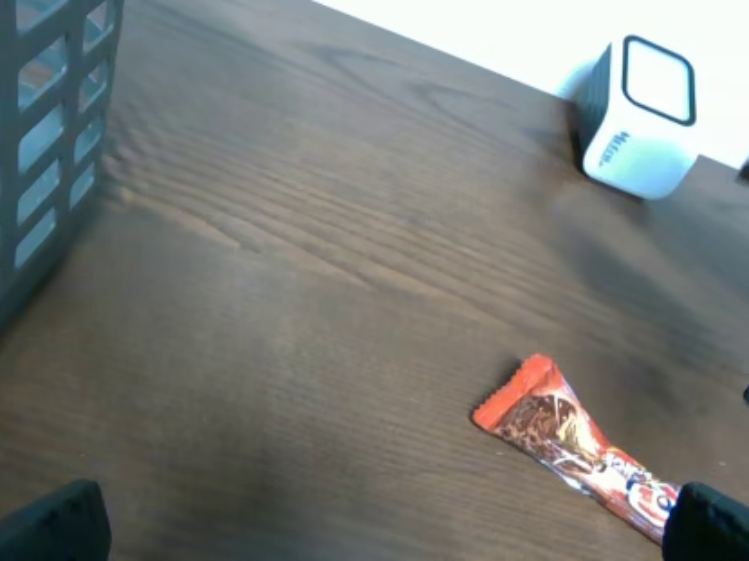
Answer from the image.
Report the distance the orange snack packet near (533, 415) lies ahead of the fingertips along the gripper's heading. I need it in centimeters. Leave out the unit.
16.9
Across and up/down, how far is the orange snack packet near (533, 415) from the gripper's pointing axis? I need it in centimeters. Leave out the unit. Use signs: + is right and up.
(7.6, -10.4)
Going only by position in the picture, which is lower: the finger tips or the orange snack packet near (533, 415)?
the finger tips
